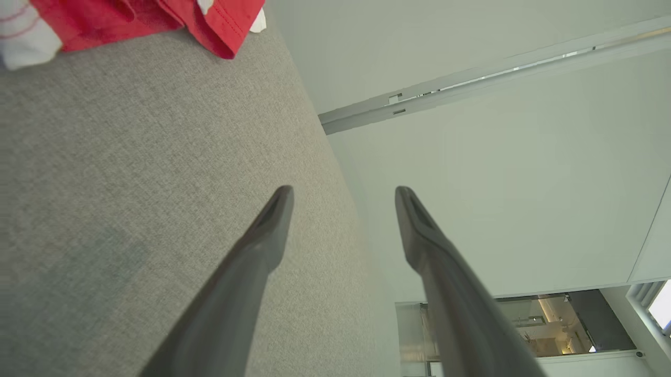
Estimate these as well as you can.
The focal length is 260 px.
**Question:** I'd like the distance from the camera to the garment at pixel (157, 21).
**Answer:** Roughly 6.1 inches.

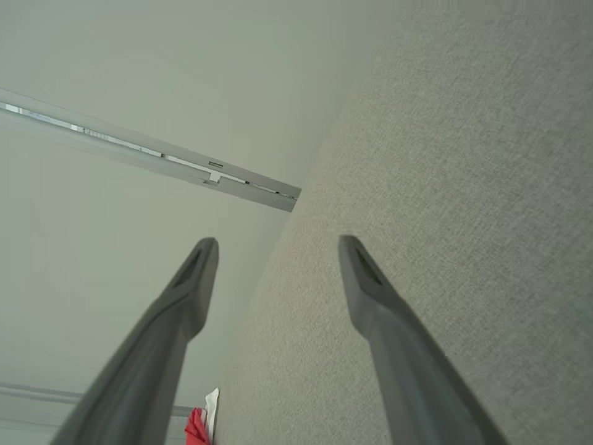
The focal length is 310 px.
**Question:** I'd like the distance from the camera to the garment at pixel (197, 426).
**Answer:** Roughly 20.8 inches.

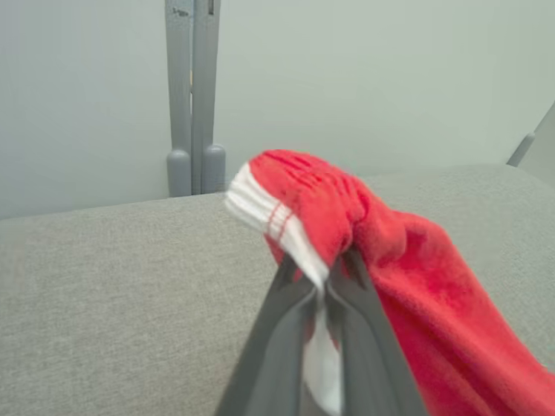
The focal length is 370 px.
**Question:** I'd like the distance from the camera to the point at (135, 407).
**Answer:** Roughly 9.2 inches.

